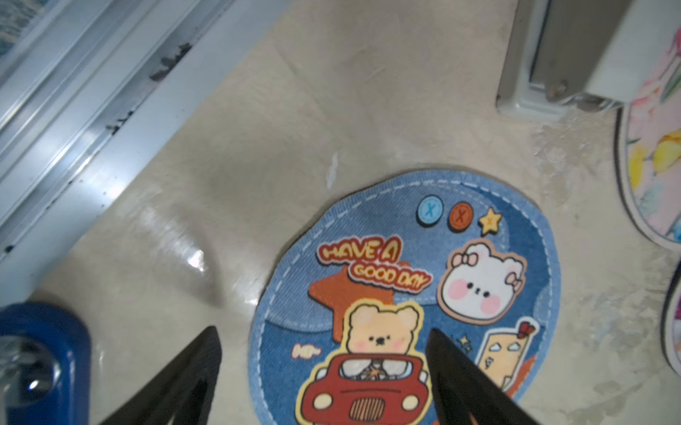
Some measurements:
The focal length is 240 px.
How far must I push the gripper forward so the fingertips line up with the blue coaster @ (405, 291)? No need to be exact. about 1 inch
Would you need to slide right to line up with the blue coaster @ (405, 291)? yes
